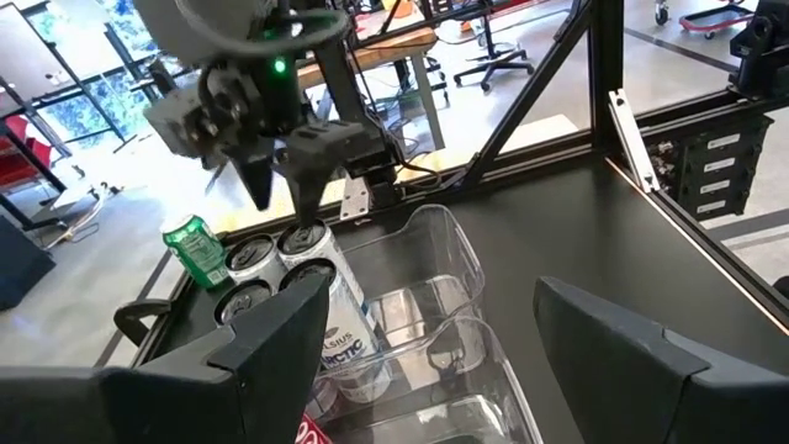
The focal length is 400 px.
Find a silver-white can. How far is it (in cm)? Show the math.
Position in the image: (253, 260)
Edges: (232, 277), (277, 255)
Size in pixels = sqrt((277 - 232)^2 + (277 - 255)^2) = 50 px
Real size ≈ 4.9 cm
Distance from the camera = focal length * real size / size in pixels = 400 * 4.9 / 50 = 39.2 cm
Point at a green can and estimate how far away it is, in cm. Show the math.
Position in the image: (192, 242)
Edges: (177, 222), (222, 282)
Size in pixels = sqrt((222 - 177)^2 + (282 - 222)^2) = 75 px
Real size ≈ 12.0 cm
Distance from the camera = focal length * real size / size in pixels = 400 * 12.0 / 75 = 64.0 cm
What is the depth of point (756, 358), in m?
0.343
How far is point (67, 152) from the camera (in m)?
4.292
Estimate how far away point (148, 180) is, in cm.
411.3
